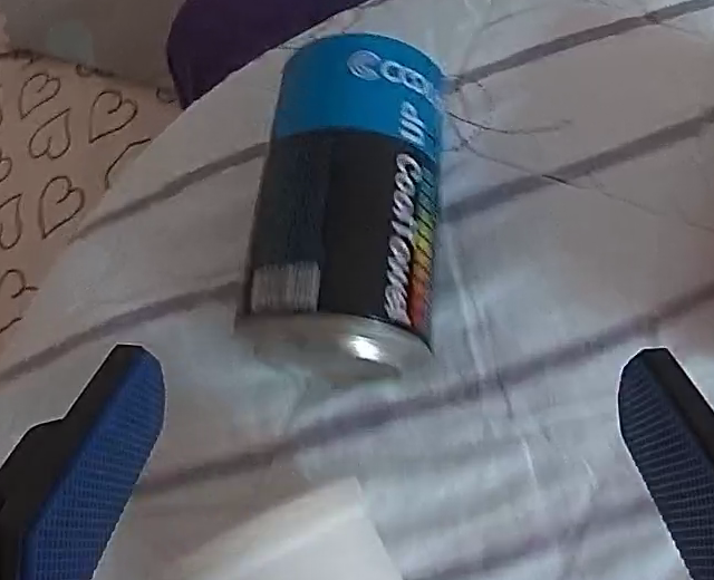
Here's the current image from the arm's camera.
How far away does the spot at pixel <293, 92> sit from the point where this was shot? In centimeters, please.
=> 23.9
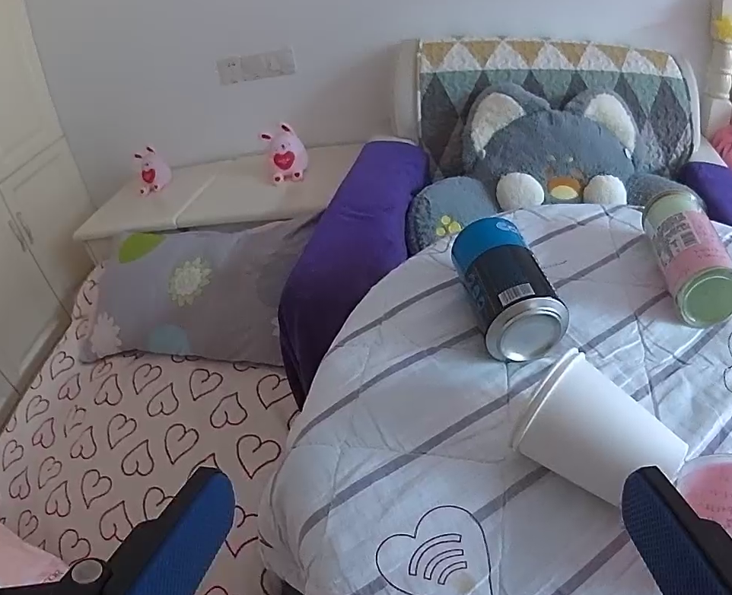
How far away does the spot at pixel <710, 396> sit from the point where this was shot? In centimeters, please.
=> 27.8
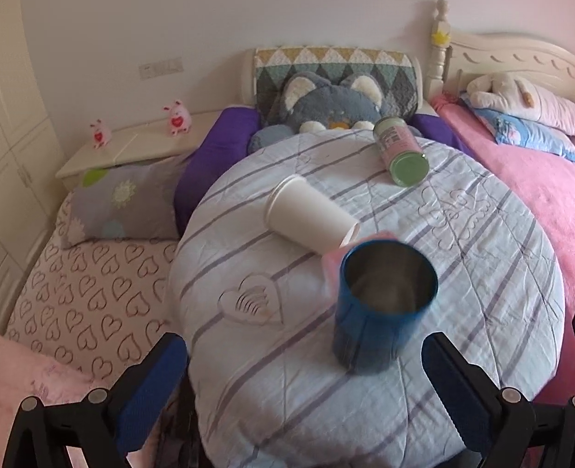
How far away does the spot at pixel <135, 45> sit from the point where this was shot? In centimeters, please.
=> 108.2
